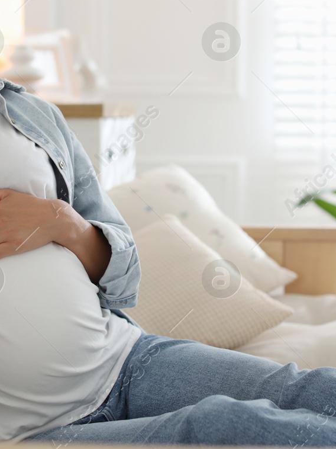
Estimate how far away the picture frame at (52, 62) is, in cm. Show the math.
Opposite edges: (57, 29), (67, 95)
Physical size: about 28.5 cm
Apparent size = sqrt((67 - 57)^2 + (95 - 29)^2) = 67 px
Focal length: about 710 px
Distance from the camera = focal length * physical size / apparent size = 710 * 28.5 / 67 = 302.0 cm
